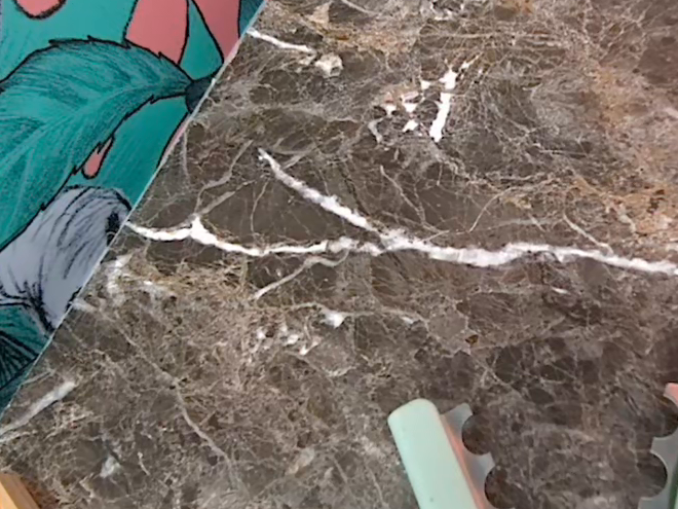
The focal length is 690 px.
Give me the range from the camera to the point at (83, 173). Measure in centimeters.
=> Approximately 40.7 cm
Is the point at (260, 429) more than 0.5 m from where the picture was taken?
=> No
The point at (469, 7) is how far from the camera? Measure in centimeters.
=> Approximately 34.7 cm
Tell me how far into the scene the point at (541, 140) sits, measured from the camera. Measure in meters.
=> Approximately 0.295 m
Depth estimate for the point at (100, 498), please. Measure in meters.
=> Approximately 0.300 m
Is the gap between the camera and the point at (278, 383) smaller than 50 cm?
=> Yes
